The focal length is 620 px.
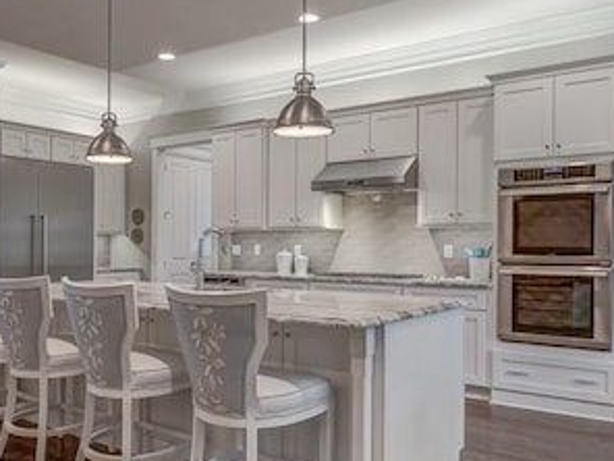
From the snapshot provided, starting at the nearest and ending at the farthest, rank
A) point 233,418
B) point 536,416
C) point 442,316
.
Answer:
1. point 233,418
2. point 442,316
3. point 536,416

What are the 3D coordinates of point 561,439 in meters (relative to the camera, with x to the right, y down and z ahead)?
(1.48, 1.23, 3.81)

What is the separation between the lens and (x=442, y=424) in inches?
118

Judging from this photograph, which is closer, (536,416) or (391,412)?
(391,412)

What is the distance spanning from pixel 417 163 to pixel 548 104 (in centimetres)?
110

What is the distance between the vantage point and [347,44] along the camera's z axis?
5538mm

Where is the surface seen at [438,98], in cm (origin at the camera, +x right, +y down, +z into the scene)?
(104, -106, 519)

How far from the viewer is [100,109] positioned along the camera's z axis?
762cm

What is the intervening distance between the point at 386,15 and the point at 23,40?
2842 millimetres

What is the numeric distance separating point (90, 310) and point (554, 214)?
3222 mm

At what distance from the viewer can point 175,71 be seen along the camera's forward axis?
6.26 m

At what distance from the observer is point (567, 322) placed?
4.37m

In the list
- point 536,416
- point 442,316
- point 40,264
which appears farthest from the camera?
point 40,264

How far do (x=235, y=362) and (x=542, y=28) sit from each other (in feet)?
13.0

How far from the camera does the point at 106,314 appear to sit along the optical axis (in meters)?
2.63

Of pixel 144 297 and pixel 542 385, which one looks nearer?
pixel 144 297

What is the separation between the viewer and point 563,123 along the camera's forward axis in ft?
14.7

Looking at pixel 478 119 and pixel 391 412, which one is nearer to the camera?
pixel 391 412

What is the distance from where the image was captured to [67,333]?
367cm

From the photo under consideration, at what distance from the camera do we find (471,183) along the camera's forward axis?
5046 mm

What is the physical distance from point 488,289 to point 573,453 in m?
1.43

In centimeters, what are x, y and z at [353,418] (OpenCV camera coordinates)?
(17, 74, 245)

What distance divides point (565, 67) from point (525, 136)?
19.9 inches
